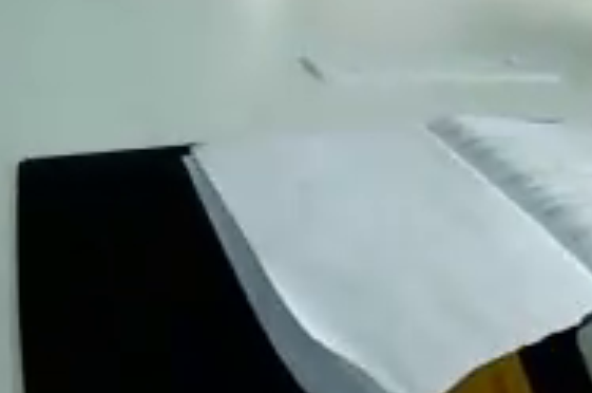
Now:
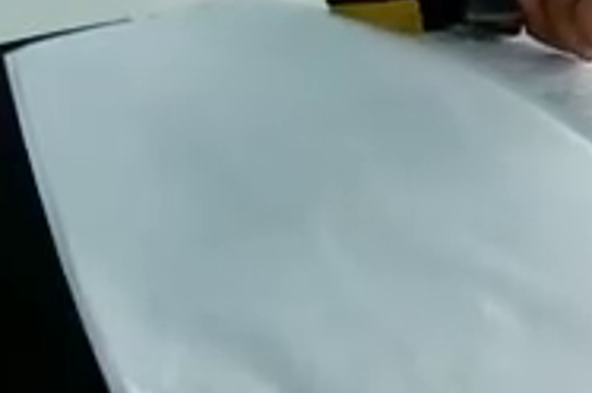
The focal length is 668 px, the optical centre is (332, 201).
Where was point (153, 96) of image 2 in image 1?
[300, 210]
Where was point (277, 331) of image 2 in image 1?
[388, 371]
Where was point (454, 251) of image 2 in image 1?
[491, 335]
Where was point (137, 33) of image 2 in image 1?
[281, 154]
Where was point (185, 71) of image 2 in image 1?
[320, 192]
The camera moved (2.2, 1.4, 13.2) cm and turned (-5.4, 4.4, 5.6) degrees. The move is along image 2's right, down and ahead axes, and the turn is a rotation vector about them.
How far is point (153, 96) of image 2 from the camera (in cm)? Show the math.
Same point in image 1: (300, 210)
Lens distortion: too large to triangulate
Estimated depth ≈ 26.0 cm
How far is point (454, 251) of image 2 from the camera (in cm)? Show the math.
Same point in image 1: (491, 335)
Lens distortion: small
With the camera's turn undone = (491, 335) rotated by (5.4, -4.4, -5.6) degrees = (445, 256)
Parallax in x = 445 - 454 = -9 px, too small to triangulate
Estimated depth ≈ 19.0 cm
